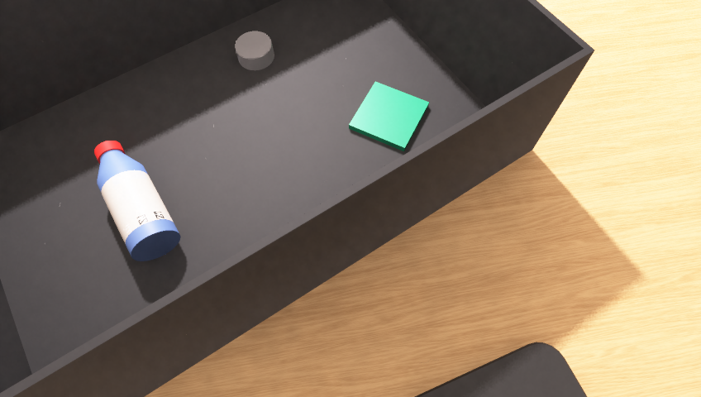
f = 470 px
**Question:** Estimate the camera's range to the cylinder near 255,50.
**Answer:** 62.1 cm.

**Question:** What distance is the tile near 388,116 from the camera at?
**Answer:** 59.0 cm.

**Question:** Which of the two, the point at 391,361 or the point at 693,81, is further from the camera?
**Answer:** The point at 693,81.

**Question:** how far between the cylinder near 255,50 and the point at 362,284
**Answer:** 33.7 cm.

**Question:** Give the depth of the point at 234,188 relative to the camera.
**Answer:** 55.9 cm.

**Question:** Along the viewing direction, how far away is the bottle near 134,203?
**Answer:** 49.4 cm.

